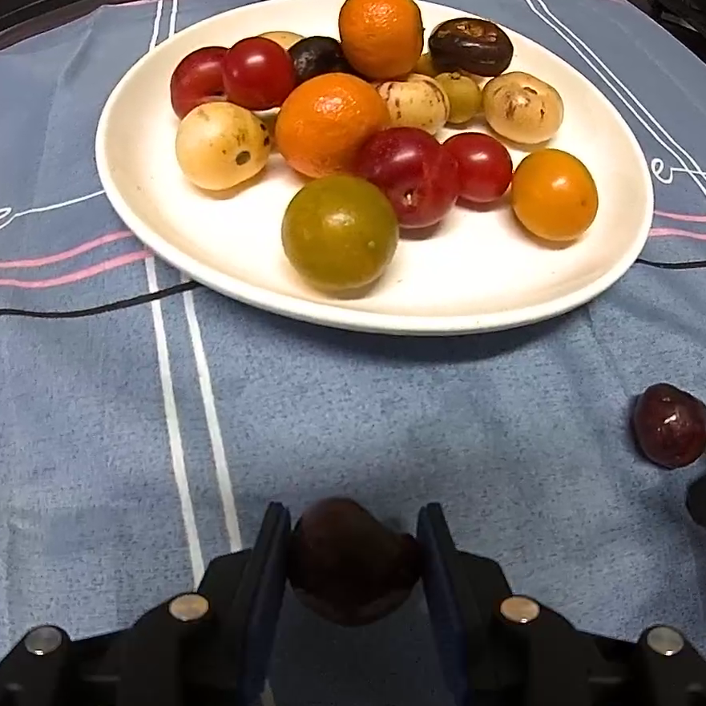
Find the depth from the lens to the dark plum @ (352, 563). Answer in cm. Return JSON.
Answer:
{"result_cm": 10.4}
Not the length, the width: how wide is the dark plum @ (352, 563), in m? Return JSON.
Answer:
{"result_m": 0.031}
